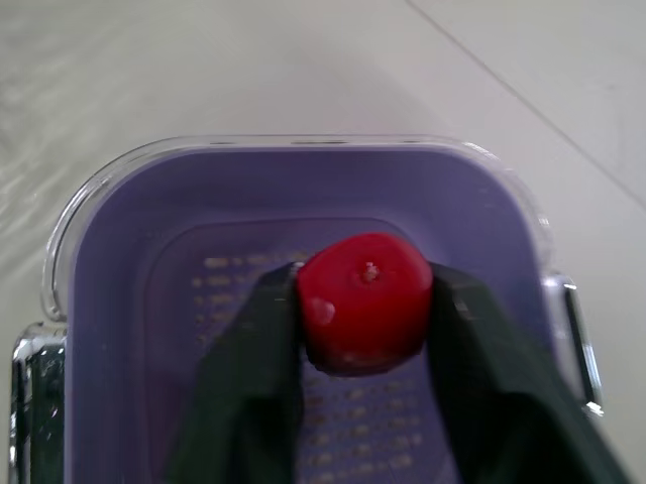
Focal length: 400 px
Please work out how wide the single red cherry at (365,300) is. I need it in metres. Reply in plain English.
To grasp the single red cherry at (365,300), the gripper must open about 0.026 metres.

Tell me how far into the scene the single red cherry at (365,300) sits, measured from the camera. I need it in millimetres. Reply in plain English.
The single red cherry at (365,300) sits 76 millimetres from the camera.

